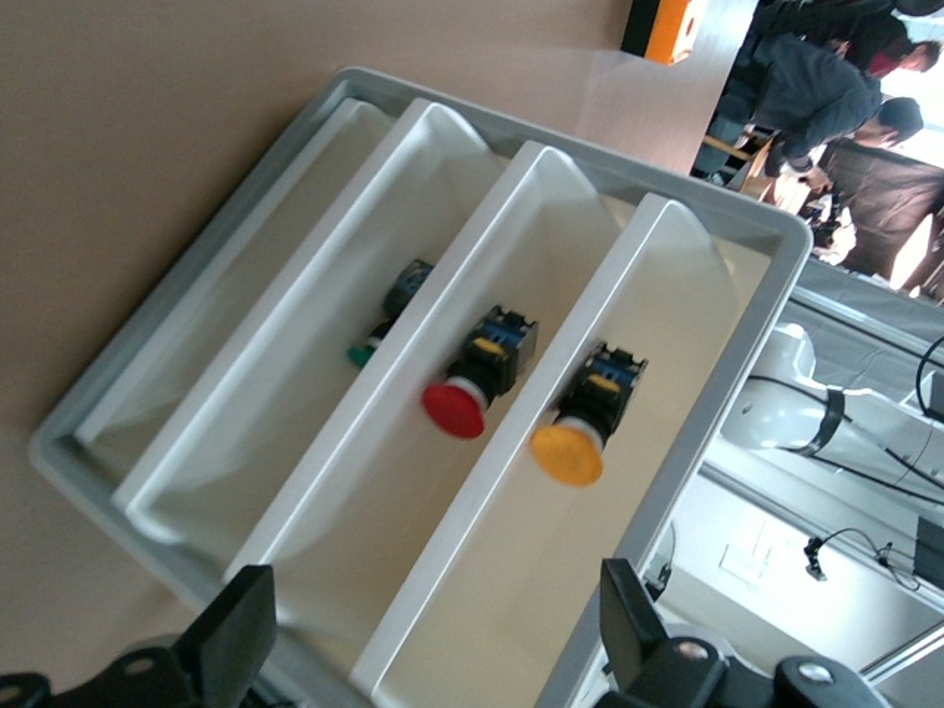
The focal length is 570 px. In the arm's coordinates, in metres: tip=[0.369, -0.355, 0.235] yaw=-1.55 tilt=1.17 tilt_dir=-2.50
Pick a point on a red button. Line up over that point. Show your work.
Red button: at (455, 409)
Going straight down, the gripper lands at: (7, 249)
Gap right in the image ≈ 0.087 m
Gap up in the image ≈ -0.085 m
Image right, in the arm's axes = (cos(yaw), sin(yaw)) = (cos(-1.55), sin(-1.55)) = (0.021, -1.000)
Image up, in the arm's axes = (-sin(yaw), cos(yaw)) = (1.000, 0.021)
Move = gap right · image right + gap up · image up = 0.087 · (0.021, -1.000) + (-0.085) · (1.000, 0.021) = (-0.083, -0.089) m
New position = tip + move = (0.369, -0.355) + (-0.083, -0.089) = (0.286, -0.444) m
Length of the move = √((-0.083)² + (-0.089)²) = 0.122 m
Lined up to begin with (within 0.02 m)? 0.122 ≥ 0.02, so no
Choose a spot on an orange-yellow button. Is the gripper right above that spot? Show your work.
Orange-yellow button: at (568, 450)
Going straight down, the gripper lands at: (7, 249)
Gap right in the image ≈ 0.098 m
Gap up in the image ≈ -0.081 m
Image right, in the arm's axes = (cos(yaw), sin(yaw)) = (cos(-1.55), sin(-1.55)) = (0.021, -1.000)
Image up, in the arm's axes = (-sin(yaw), cos(yaw)) = (1.000, 0.021)
Move = gap right · image right + gap up · image up = 0.098 · (0.021, -1.000) + (-0.081) · (1.000, 0.021) = (-0.079, -0.100) m
New position = tip + move = (0.369, -0.355) + (-0.079, -0.100) = (0.290, -0.455) m
Length of the move = √((-0.079)² + (-0.100)²) = 0.127 m
Lined up (within 0.02 m)? 0.127 ≥ 0.02, so no
